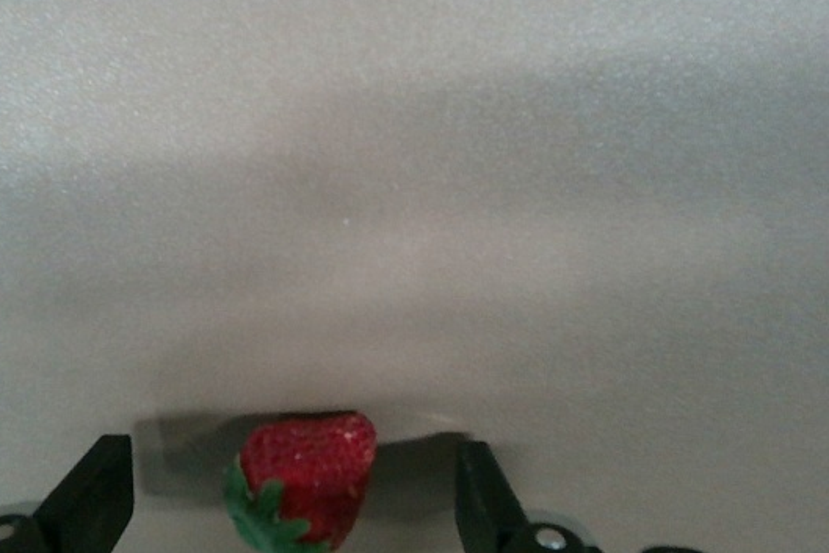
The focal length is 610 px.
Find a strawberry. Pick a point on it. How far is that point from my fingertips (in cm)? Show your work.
Where the fingertips would meet: at (294, 479), depth ≈ 16.4 cm
Strawberry: at (298, 478), depth ≈ 13.0 cm
Ahead = object depth − fingertip depth = 13.0 − 16.4 = -3.4 cm
Right of the fingertips ≈ 0.3 cm
Down from the fingertips ≈ -1.3 cm
Total distance = √(ahead² + right² + down²) = √((-3.4)² + 0.3² + (-1.3)²) = 3.7 cm
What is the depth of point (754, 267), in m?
0.136
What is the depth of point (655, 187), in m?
0.133
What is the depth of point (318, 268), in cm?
14.0
